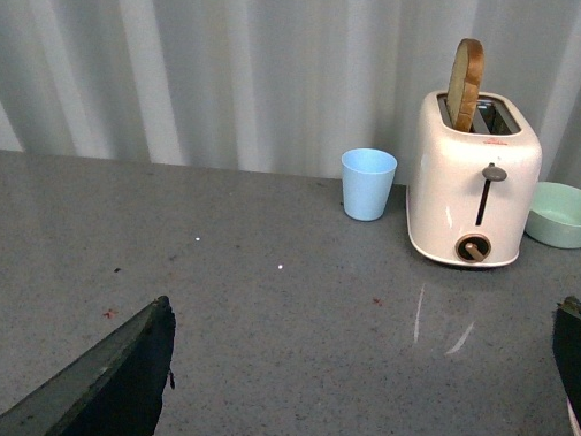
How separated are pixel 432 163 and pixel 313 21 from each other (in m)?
0.30

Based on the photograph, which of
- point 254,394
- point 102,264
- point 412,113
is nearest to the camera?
point 254,394

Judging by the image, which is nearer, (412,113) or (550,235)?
(550,235)

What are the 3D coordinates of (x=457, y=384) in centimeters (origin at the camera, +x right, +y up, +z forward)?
(15.2, -15.2, 40.8)

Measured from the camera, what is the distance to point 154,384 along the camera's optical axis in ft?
0.30

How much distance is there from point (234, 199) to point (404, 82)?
31.1cm

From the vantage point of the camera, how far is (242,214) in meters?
0.67

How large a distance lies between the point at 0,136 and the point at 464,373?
0.86 metres

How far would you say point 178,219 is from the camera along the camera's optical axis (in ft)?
2.16

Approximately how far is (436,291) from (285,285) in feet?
0.57

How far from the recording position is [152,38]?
68.7cm

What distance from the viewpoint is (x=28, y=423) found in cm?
6.6

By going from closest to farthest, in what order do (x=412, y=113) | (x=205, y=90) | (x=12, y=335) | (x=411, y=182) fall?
(x=12, y=335)
(x=411, y=182)
(x=412, y=113)
(x=205, y=90)

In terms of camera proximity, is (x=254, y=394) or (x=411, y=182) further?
(x=411, y=182)

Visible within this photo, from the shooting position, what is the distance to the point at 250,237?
616 millimetres

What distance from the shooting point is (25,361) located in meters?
0.44

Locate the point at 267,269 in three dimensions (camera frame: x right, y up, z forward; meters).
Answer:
(-0.027, -0.062, 0.557)

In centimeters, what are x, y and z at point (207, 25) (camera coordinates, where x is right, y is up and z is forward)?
(-12.3, 28.6, 69.1)

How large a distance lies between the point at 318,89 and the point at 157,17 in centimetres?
25.3

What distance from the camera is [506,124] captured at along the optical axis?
53.4 cm

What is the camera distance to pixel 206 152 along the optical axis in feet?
2.64

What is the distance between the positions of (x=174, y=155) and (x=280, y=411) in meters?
0.52

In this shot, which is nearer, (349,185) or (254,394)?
(254,394)
